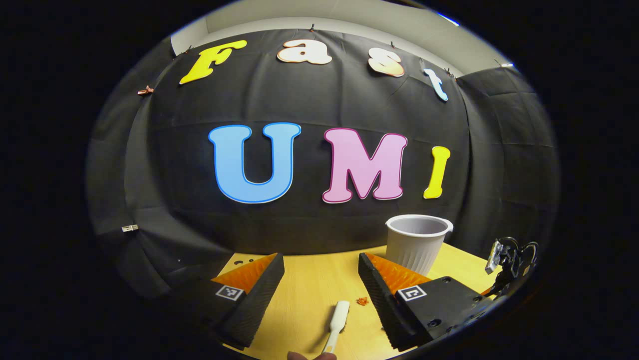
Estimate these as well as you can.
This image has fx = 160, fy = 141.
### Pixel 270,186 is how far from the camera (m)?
approximately 0.532 m

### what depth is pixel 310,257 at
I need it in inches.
approximately 25.2 in

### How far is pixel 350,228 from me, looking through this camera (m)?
approximately 0.634 m

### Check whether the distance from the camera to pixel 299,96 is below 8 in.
no

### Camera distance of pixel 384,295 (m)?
approximately 0.069 m

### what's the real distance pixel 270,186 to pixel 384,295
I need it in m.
approximately 0.512 m

